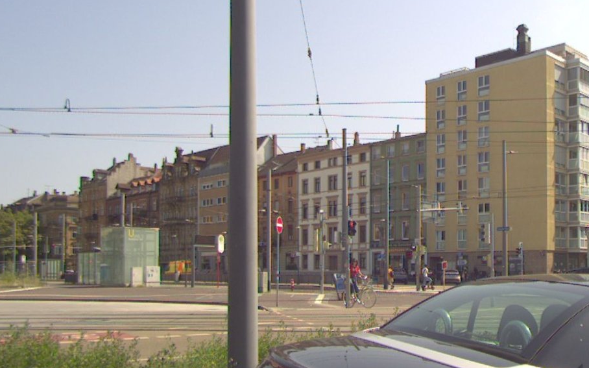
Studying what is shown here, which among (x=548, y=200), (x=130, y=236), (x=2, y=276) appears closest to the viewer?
(x=130, y=236)

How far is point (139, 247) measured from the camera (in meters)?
48.8

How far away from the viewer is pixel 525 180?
64.3 m

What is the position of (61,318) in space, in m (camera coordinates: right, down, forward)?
(-6.15, 3.47, 17.66)

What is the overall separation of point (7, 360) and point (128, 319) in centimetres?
1143

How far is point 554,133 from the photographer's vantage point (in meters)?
65.4

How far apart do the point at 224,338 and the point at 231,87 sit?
2.26 meters

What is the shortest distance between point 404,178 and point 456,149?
8043 millimetres

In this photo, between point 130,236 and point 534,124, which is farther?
point 534,124

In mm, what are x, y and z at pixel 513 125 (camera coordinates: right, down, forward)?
(23071, -6020, 66011)

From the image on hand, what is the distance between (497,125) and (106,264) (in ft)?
137

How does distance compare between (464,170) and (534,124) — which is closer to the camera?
(534,124)

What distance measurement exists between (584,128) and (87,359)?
230 ft

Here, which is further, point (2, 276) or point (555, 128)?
point (555, 128)

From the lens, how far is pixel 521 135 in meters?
65.1

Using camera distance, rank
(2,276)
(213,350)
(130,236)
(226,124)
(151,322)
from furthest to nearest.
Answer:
1. (2,276)
2. (130,236)
3. (151,322)
4. (213,350)
5. (226,124)

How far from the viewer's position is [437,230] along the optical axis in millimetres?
72512

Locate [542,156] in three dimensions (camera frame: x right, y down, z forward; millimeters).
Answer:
(25212, -2841, 63098)

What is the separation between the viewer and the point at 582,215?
65.4 m

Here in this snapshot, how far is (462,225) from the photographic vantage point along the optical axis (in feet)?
229

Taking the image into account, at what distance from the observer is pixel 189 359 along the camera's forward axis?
7.57 m

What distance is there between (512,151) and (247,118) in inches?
2518

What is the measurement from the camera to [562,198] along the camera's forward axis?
6543 cm
